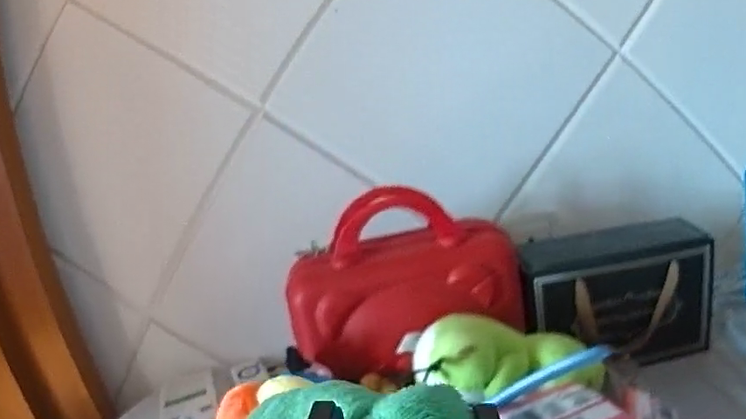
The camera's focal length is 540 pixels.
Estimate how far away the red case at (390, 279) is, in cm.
65.9
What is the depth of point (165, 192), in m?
0.82
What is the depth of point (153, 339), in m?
0.92
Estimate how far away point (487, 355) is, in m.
0.53
